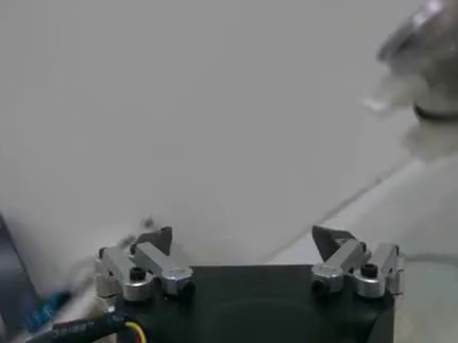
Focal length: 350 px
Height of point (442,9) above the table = 0.205 m
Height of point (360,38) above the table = 0.229 m
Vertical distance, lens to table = 0.269 m
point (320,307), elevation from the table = 0.199 m
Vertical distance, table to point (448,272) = 0.000 m
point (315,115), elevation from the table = 0.171 m
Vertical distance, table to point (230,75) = 0.330 m
